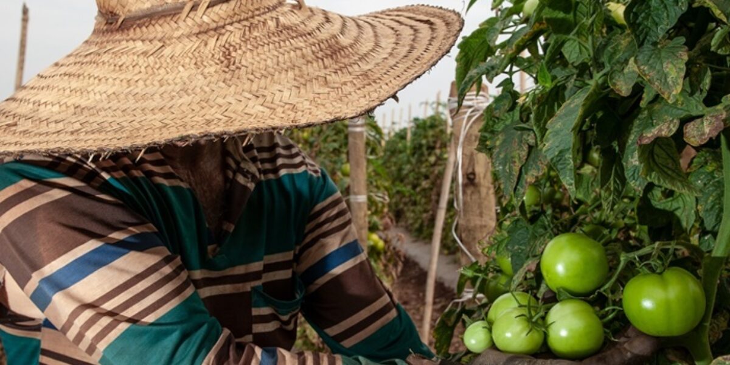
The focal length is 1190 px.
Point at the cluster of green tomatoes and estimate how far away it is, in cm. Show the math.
Location: (575, 314)
Edge pixels: (468, 327), (702, 289)
Size in pixels = √((702 - 468)² + (327 - 289)²) = 237 px
Physical size ≈ 23.6 cm
Distance = focal length · physical size / size in pixels = 1190 · 23.6 / 237 = 118.5 cm
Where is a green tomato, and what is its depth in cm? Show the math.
Location: (664, 302)
Edge pixels: (623, 303), (704, 300)
Size in pixels = √((704 - 623)² + (303 - 300)²) = 81 px
Physical size ≈ 7.7 cm
Distance = focal length · physical size / size in pixels = 1190 · 7.7 / 81 = 113.1 cm
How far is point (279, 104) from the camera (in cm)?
125.5
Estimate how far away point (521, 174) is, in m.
1.214
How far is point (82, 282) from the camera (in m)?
1.276
